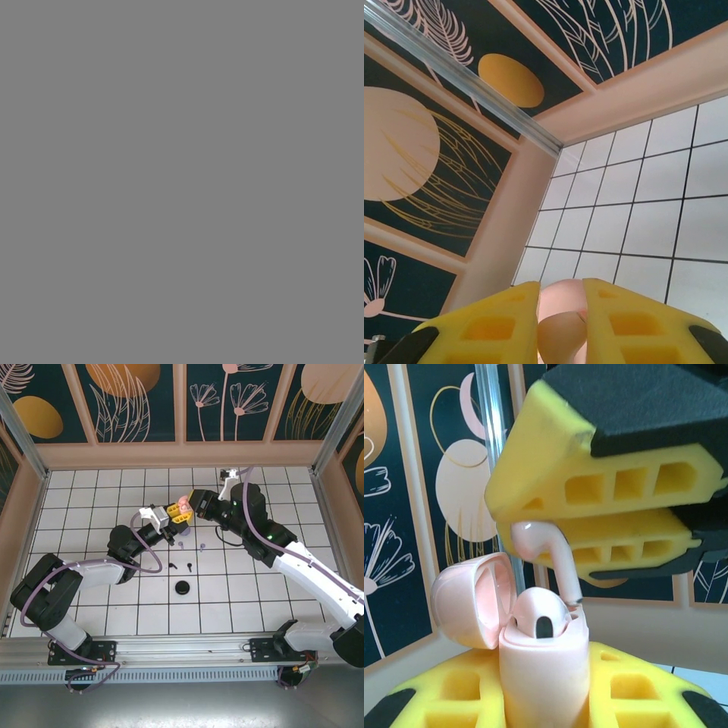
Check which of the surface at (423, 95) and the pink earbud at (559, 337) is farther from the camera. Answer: the surface at (423, 95)
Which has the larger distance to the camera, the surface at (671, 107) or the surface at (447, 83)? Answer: the surface at (447, 83)
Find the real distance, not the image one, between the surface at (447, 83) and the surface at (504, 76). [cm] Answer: 14.7 cm
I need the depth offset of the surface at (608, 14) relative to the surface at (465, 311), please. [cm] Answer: 43.0 cm
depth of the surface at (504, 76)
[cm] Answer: 74.2 cm
